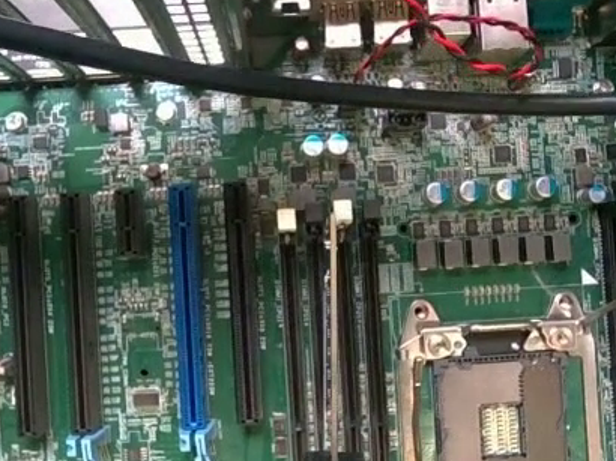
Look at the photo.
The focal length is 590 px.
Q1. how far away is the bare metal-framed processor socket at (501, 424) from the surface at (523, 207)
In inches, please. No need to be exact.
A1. 3 inches

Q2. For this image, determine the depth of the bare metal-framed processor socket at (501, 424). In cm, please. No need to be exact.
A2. 23 centimetres

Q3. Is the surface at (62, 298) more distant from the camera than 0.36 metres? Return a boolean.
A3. False

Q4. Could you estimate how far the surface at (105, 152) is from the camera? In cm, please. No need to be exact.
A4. 23 centimetres

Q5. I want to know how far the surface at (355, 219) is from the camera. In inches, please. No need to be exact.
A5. 9 inches

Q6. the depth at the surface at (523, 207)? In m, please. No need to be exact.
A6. 0.23 metres

